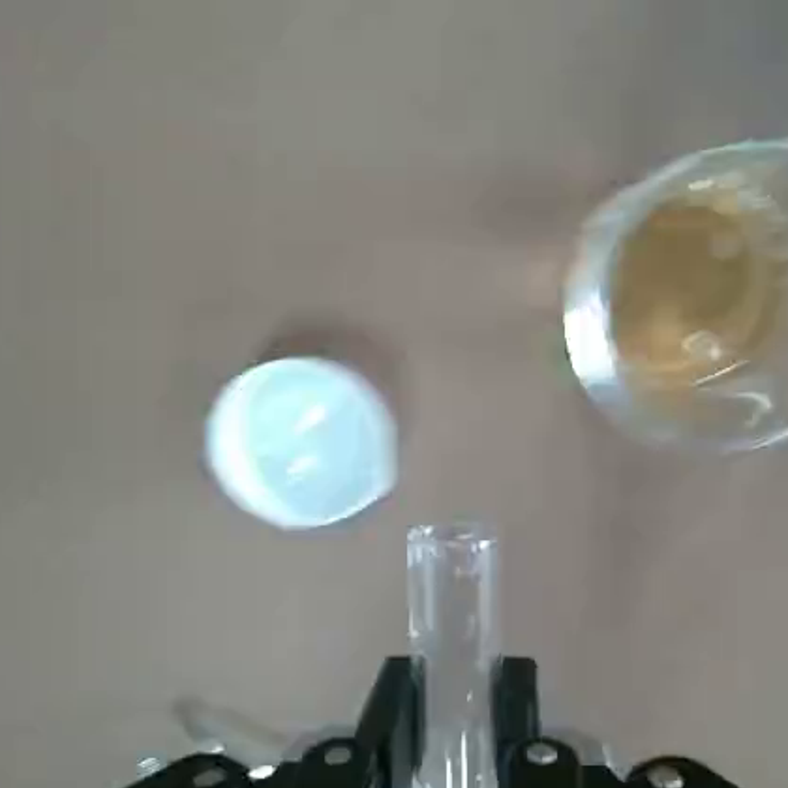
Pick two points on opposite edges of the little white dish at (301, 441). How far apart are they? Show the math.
Actual size ≈ 6.8 cm
Opposite edges: (301, 357), (301, 528)
Apparent size = 528 - 357 = 171 px
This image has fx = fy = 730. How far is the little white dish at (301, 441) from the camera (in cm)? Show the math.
Depth = focal length × actual size / apparent size = 730 × 6.8 / 171 = 29.0 cm
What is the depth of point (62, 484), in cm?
31.0
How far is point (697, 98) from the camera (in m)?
0.255
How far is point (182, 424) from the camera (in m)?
0.300
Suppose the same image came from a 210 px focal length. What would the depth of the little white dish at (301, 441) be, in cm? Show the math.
Depth = focal length × actual size / apparent size = 210 × 6.8 / 171 = 8.4 cm
